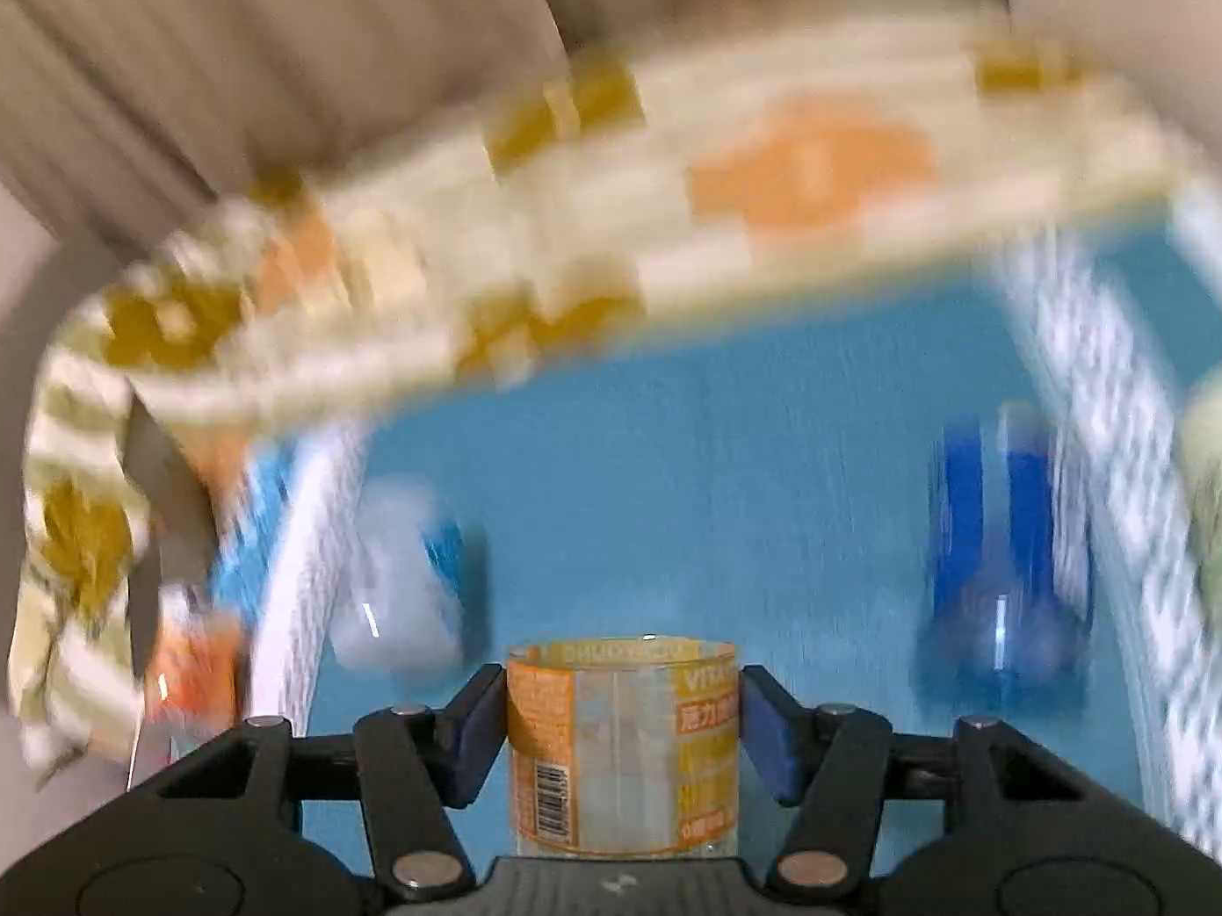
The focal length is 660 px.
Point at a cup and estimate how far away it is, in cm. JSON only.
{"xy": [622, 749], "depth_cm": 11.2}
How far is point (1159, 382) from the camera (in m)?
0.231
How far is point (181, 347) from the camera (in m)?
1.004
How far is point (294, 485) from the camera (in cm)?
43.0
